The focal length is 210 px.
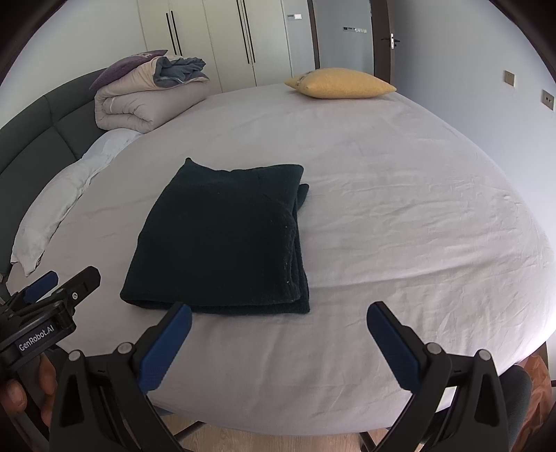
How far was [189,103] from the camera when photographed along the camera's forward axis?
1.08 metres

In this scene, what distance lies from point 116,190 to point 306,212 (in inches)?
23.61

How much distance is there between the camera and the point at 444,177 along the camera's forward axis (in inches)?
12.95

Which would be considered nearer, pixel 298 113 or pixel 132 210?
pixel 132 210

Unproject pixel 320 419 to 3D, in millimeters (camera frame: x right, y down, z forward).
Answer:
(36, 154, 131)

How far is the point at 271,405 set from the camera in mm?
145

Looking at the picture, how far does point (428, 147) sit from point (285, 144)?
0.38m

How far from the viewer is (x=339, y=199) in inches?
12.14

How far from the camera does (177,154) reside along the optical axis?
1.870 feet

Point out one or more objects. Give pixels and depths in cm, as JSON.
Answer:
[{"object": "rolled duvet", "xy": [139, 101], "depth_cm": 80.2}, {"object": "folded dark green garment", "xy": [222, 240], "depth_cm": 22.9}, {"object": "yellow cushion", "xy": [342, 83], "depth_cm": 64.3}]

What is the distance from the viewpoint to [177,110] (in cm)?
100.4

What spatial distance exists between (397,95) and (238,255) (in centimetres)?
128.8

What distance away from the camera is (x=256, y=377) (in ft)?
0.54

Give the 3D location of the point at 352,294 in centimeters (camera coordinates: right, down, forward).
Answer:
(7.7, 5.8, 20.8)

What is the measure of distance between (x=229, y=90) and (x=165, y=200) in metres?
2.32

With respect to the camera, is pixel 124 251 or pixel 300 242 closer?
pixel 300 242

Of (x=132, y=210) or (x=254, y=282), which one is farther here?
(x=132, y=210)

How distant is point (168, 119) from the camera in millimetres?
975
